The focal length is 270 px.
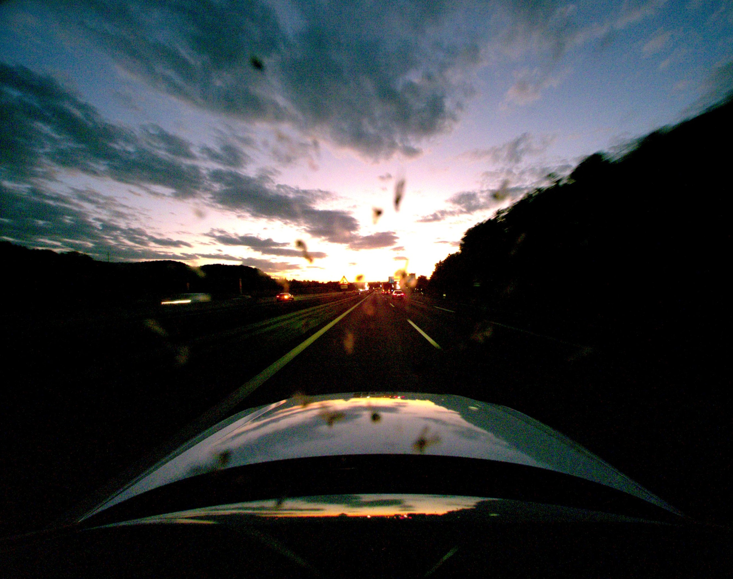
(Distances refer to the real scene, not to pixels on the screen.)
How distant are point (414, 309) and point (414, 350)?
1426 cm

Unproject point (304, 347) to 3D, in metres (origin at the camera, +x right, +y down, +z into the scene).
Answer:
(-1.78, 1.57, 7.31)

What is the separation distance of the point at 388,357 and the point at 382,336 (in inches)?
106

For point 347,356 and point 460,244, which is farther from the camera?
point 460,244

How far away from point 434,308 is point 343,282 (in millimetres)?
11925

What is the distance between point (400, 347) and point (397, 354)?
37.0 inches

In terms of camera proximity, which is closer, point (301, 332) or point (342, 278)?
point (301, 332)

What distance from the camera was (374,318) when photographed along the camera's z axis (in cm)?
1470

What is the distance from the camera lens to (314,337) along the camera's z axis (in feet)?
29.3

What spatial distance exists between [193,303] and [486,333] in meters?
33.4

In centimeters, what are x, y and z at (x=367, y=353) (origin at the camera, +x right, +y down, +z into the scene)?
(-10, 154, 652)

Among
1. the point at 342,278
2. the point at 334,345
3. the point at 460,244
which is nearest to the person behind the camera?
the point at 334,345

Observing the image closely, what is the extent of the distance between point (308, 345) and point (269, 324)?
1.32m

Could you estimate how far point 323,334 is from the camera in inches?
375

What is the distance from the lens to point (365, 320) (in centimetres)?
1357

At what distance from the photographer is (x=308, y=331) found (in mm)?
10118

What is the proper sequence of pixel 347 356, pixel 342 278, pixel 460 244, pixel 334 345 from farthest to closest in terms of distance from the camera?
1. pixel 460 244
2. pixel 342 278
3. pixel 334 345
4. pixel 347 356

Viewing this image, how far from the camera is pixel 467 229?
59729 mm

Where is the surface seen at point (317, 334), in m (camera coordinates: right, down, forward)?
(-1.88, 1.60, 9.47)

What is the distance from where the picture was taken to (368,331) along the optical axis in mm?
10091

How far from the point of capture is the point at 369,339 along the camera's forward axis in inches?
334

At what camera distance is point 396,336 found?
896 centimetres

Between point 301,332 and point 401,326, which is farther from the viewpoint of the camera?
point 401,326
